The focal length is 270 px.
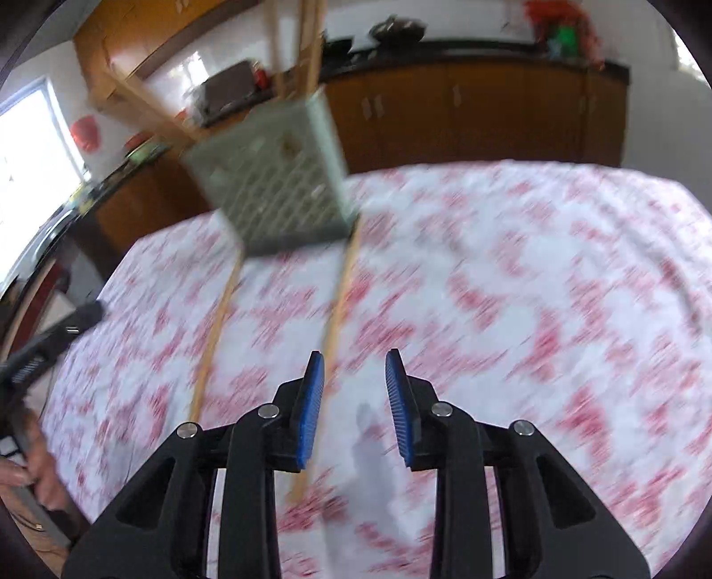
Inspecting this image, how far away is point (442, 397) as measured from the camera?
0.482 ft

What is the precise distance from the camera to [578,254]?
0.608 feet

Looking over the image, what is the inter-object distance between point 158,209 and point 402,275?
6.464 ft

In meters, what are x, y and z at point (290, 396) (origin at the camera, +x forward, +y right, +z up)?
(0.089, -0.023, -0.037)

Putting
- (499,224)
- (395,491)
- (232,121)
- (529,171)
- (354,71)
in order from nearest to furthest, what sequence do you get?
(395,491)
(499,224)
(529,171)
(354,71)
(232,121)

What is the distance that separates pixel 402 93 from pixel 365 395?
1.32 metres

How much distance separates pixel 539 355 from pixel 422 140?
1.33m

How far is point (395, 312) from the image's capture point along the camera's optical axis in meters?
0.20

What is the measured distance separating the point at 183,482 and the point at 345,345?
0.15 m

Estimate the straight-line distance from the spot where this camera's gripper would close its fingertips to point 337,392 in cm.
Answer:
4.8

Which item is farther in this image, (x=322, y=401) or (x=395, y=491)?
(x=322, y=401)

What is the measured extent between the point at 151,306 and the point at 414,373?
33.1 cm

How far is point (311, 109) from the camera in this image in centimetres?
17.1

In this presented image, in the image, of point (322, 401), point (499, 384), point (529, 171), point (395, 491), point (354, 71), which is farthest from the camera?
point (354, 71)

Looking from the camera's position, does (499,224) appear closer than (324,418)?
No

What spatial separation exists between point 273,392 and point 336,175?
0.18 metres

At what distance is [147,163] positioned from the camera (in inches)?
52.55

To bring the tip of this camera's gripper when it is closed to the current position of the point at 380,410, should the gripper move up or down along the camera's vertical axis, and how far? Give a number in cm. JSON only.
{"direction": "down", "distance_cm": 3.5}

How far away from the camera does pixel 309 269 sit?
0.831 ft

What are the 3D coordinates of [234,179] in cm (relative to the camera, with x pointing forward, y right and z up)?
(21.2, -10.7, 9.7)

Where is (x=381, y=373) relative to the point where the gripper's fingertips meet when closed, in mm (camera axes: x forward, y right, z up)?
(39, 15, -17)

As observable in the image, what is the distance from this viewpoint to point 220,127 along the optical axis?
1193 millimetres

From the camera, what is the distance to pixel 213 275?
29.1 cm

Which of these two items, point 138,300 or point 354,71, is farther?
point 354,71

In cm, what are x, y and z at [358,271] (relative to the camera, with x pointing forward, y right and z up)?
(23.5, 0.2, 1.6)

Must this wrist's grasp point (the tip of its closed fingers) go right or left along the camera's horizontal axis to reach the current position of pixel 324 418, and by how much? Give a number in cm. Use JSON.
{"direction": "left", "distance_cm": 2.1}

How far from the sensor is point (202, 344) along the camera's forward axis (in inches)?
8.73
